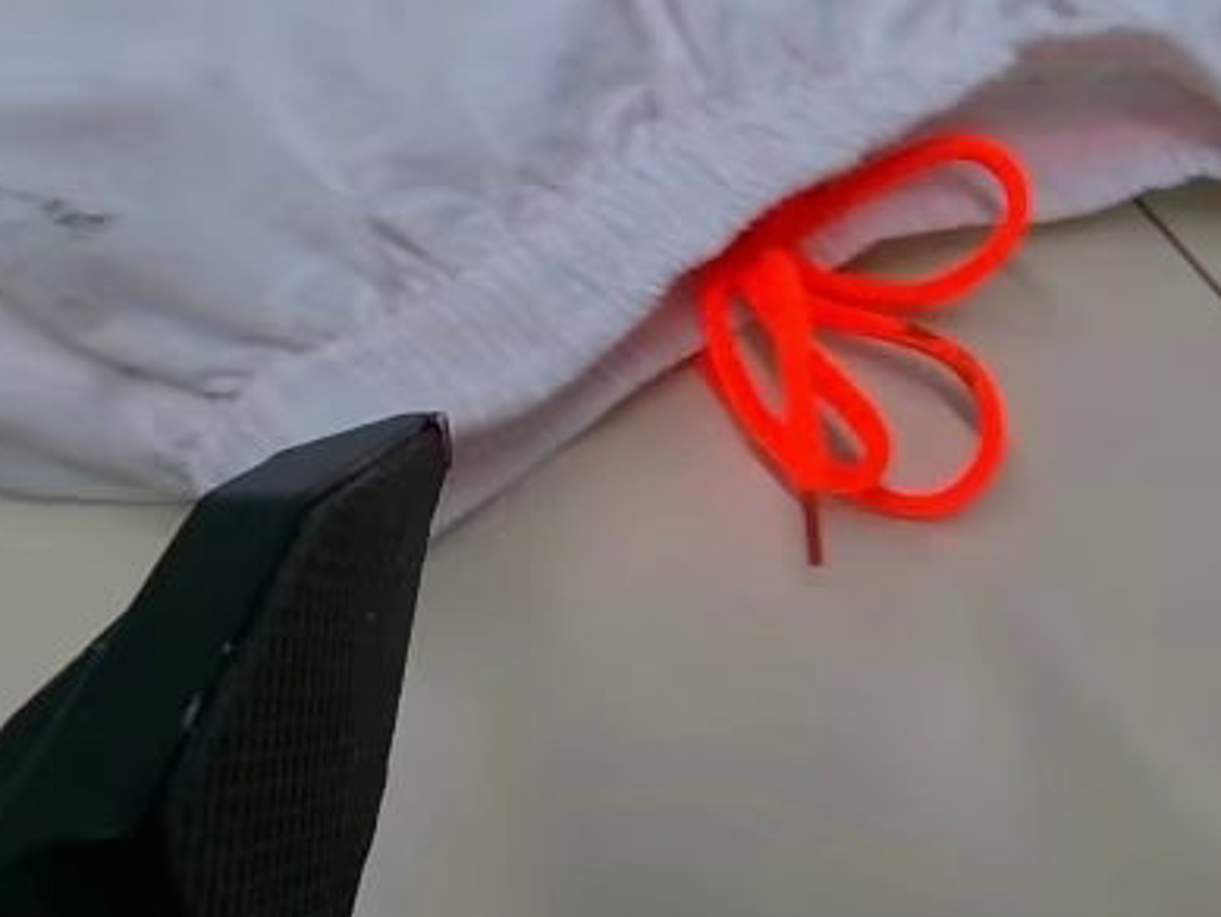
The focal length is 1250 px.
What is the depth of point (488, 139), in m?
0.200
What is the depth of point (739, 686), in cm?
18.3
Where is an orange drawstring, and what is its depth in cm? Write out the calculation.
Location: (795, 303)
Edge pixels: (825, 183), (973, 501)
Apparent size = √((973 − 825)² + (501 − 183)²) = 351 px
Real size ≈ 6.0 cm
Depth = focal length × real size ÷ apparent size = 1250 × 6.0 ÷ 351 = 21.4 cm
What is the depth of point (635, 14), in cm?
22.0
